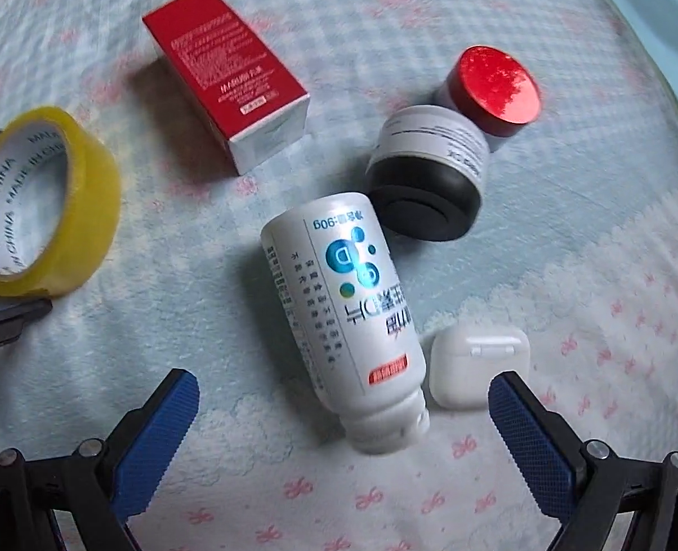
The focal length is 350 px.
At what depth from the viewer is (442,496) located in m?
0.164

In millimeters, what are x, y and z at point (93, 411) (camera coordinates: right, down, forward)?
(-132, 73, 140)

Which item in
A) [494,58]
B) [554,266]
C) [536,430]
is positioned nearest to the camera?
[536,430]

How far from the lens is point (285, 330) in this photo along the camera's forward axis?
6.34 inches

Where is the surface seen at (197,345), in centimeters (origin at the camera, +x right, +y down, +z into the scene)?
(-6.8, 3.3, 15.4)

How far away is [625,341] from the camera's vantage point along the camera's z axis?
191 mm

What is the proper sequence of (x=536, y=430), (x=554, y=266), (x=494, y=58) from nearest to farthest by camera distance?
1. (x=536, y=430)
2. (x=494, y=58)
3. (x=554, y=266)

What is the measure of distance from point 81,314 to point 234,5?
209 mm

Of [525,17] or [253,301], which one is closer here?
[253,301]

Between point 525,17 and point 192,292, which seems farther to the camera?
point 525,17

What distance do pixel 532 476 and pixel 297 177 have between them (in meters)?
0.160

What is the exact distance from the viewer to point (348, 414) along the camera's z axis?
0.429 feet

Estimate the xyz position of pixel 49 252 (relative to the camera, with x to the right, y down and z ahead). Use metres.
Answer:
(-0.124, -0.010, 0.110)

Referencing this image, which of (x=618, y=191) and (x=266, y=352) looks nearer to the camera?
(x=266, y=352)

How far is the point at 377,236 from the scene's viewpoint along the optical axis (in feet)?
0.433

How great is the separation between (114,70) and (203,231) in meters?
0.131

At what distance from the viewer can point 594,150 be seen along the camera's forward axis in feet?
0.656

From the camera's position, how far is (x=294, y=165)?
168 mm

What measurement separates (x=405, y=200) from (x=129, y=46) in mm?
201

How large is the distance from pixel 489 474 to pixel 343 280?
0.154 meters

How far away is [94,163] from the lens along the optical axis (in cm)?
12.4

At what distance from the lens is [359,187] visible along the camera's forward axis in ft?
0.568

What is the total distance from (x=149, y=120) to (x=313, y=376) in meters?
0.159
